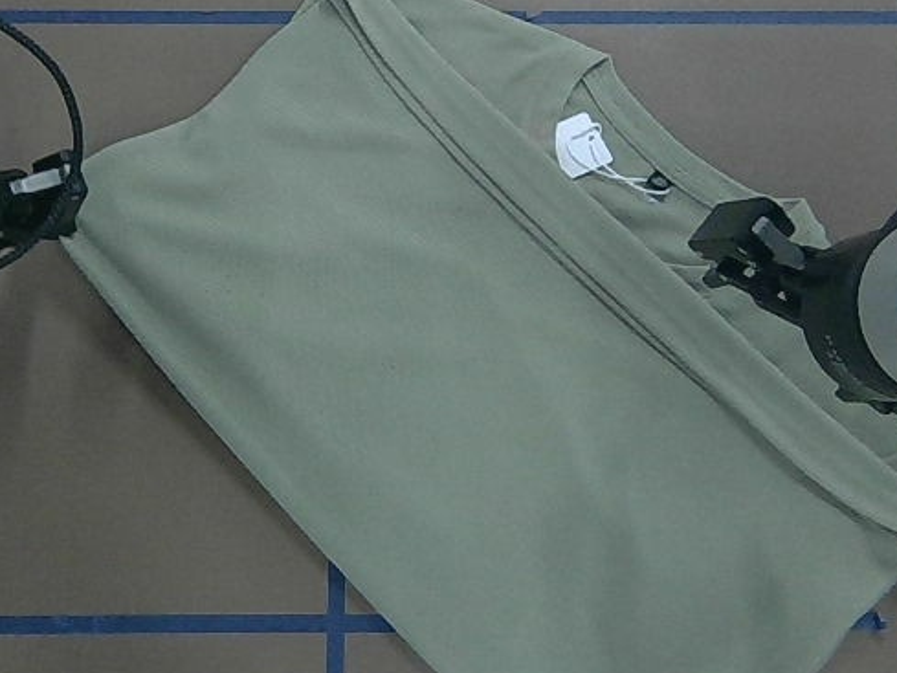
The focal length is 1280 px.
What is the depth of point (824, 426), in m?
0.790
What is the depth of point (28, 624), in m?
0.756
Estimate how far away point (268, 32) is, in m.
0.890
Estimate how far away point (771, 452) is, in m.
0.789
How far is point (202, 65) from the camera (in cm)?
88.8
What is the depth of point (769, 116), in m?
0.878
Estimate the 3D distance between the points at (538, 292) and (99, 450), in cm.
29.2
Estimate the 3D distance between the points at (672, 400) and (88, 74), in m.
0.445
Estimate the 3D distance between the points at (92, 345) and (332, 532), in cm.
19.4
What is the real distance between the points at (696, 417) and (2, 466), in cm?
42.9
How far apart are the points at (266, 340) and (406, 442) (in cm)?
10.7
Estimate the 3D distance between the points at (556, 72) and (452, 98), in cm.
7.6
